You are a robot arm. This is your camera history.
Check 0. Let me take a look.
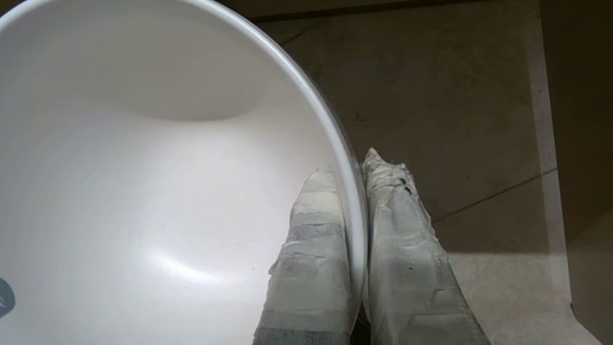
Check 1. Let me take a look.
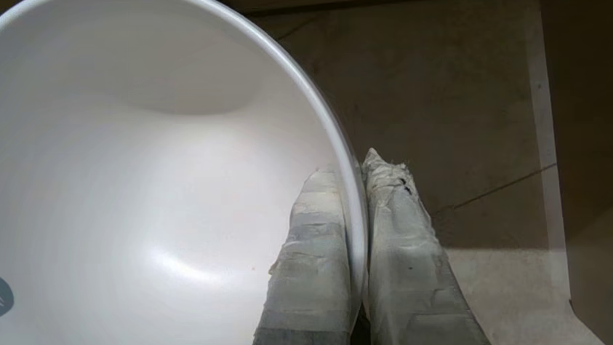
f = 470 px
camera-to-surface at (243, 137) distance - 15.5 cm
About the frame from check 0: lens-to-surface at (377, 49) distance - 68.7 cm
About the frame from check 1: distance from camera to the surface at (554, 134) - 57.7 cm
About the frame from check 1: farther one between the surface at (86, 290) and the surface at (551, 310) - the surface at (551, 310)
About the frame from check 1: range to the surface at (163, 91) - 15.0 cm
